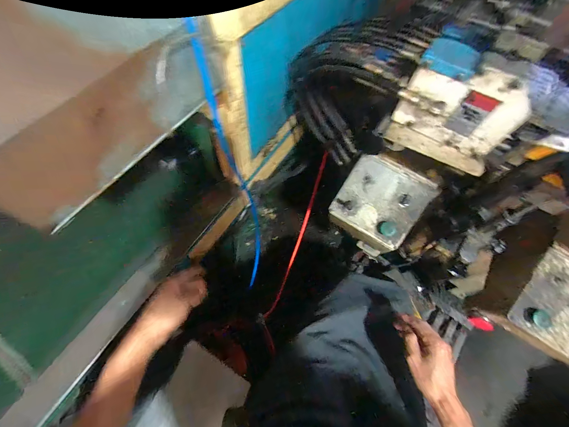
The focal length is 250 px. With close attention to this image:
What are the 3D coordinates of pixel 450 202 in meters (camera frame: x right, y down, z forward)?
(0.578, -0.039, 0.861)

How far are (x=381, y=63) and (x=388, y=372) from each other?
0.669m

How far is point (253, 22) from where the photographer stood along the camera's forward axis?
51.1cm

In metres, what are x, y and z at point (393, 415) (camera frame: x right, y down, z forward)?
(0.208, 0.384, 0.471)

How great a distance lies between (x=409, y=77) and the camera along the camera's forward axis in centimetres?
51.6

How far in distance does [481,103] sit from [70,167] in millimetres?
675

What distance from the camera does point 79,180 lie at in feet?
1.205

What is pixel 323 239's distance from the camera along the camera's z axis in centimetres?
127.7

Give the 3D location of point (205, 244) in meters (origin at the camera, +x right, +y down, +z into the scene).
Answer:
(-0.255, 0.102, 0.804)

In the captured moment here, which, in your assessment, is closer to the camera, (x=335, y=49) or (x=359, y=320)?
(x=359, y=320)

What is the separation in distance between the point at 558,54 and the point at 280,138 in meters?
0.702

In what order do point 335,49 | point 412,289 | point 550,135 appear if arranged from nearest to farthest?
point 550,135, point 335,49, point 412,289

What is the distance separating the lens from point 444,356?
418 millimetres

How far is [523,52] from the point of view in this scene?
40.2cm

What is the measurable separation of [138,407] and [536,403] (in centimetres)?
152.6

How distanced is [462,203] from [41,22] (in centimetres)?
103.3

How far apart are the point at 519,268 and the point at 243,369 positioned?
2.471 ft

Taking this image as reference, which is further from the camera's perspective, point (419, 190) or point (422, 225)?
point (422, 225)

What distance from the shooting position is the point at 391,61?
0.529 m

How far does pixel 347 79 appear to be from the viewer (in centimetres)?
71.2

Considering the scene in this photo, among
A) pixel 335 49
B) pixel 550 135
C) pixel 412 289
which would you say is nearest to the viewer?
pixel 550 135

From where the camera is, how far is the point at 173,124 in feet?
1.505

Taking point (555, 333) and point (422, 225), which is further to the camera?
point (422, 225)
